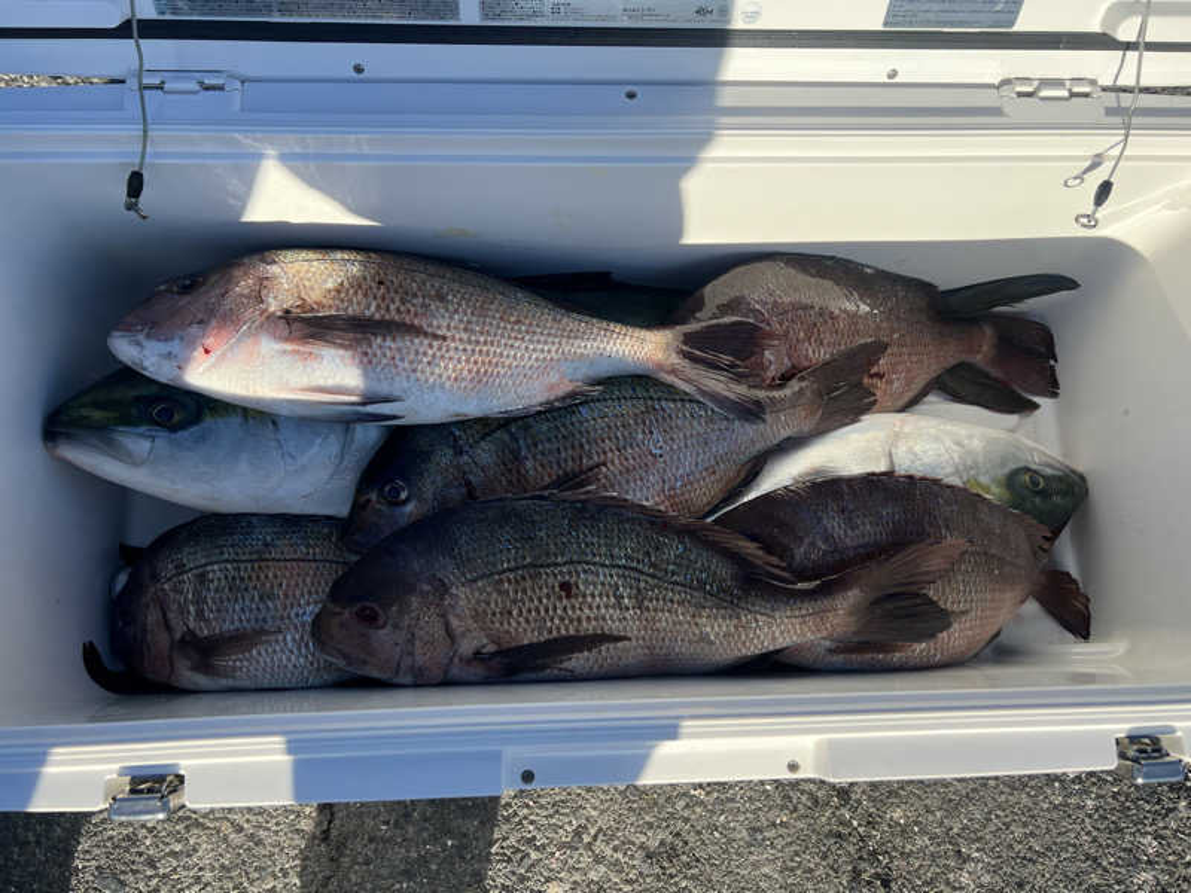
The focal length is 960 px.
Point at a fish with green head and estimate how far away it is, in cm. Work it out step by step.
Pixel: (938, 460)
Edge pixels: (774, 454), (1087, 481)
Span in the image = √((1087 − 774)² + (481 − 454)²) = 314 px
Actual span ≈ 23.5 cm
Depth = focal length × actual span ÷ span in the image = 960 × 23.5 ÷ 314 = 71.8 cm
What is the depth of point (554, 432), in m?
0.646
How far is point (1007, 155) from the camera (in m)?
0.607
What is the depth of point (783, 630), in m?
0.604
